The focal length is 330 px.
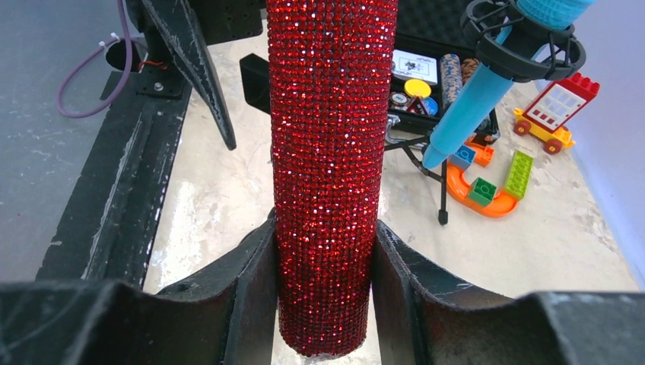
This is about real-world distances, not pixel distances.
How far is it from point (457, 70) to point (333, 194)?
624 mm

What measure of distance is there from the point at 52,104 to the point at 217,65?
25.8cm

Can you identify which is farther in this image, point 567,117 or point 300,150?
point 567,117

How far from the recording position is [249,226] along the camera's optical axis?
449 mm

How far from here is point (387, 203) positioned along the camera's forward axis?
19.81 inches

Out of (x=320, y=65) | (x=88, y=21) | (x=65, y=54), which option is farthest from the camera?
(x=88, y=21)

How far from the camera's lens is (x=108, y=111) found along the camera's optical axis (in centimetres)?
49.9

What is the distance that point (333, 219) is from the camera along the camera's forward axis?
10.1 cm

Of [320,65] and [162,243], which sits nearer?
[320,65]

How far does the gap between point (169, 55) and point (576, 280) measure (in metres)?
0.734

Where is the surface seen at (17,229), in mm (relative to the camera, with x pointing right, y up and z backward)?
(-374, -51, -391)

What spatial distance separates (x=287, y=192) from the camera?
0.103m

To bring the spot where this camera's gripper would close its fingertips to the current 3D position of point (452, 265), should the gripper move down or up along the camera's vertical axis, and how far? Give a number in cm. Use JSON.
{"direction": "down", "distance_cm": 8.4}

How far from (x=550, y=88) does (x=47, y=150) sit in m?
0.781

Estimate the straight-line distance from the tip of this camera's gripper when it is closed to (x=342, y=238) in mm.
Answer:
45

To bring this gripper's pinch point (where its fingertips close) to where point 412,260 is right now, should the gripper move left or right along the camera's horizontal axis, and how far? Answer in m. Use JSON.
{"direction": "right", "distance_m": 0.026}

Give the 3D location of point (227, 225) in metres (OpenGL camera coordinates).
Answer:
(-0.137, -0.052, -0.445)

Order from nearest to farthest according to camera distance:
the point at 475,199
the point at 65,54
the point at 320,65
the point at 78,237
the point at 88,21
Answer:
the point at 320,65
the point at 78,237
the point at 475,199
the point at 65,54
the point at 88,21

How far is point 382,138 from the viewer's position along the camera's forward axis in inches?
4.03

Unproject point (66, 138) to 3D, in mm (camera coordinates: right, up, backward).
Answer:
(-373, 70, -464)

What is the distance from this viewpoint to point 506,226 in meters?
0.515

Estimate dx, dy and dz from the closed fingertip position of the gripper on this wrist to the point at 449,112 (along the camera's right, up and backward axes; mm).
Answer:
(119, 99, -172)

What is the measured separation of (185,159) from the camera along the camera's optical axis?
487mm

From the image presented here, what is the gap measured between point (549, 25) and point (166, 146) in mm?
477

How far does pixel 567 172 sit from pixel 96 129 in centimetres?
78.8

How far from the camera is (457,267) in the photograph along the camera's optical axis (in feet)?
1.528

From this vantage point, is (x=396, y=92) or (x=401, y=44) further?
(x=401, y=44)
